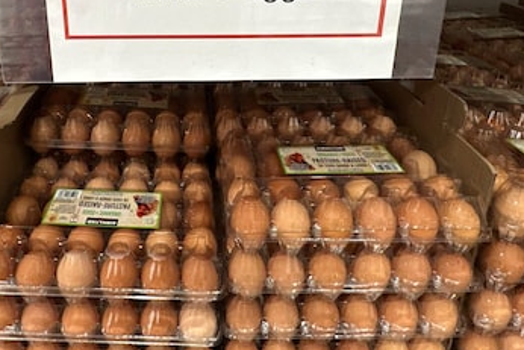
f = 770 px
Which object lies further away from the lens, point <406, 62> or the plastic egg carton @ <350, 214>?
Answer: plastic egg carton @ <350, 214>
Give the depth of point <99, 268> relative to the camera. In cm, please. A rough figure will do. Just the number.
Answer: 80
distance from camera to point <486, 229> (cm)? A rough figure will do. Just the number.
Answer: 81
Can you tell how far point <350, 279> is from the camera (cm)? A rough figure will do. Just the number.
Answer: 81
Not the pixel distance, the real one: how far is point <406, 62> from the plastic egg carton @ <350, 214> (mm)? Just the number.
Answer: 210
